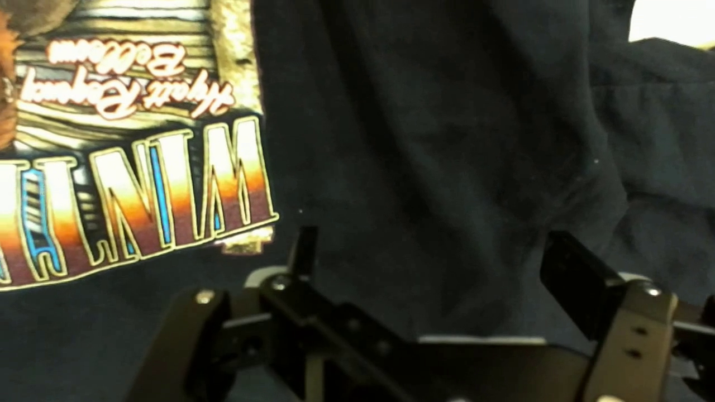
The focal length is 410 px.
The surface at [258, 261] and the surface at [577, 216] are 135 mm apart.
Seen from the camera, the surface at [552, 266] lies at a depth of 154 mm.
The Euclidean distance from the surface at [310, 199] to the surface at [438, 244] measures 58 mm.
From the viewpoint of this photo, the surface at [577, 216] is 162 mm away.
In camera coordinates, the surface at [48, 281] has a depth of 172 mm.
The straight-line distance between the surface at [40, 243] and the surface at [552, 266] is 200 mm.
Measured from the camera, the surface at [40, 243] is 163 mm away.
